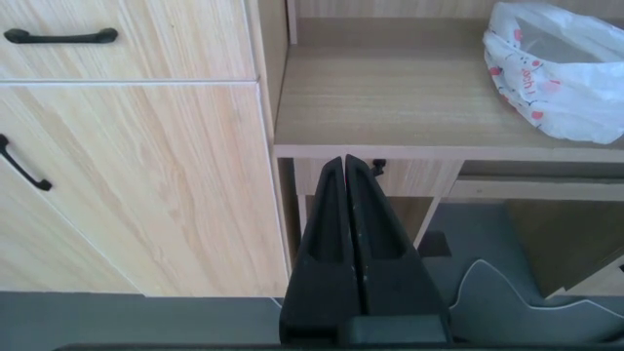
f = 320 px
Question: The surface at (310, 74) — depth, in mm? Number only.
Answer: 588

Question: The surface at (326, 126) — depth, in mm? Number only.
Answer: 500

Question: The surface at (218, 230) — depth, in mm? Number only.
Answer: 643

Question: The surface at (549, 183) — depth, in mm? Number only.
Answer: 552

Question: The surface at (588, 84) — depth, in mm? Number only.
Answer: 416

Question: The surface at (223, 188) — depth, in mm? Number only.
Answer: 546

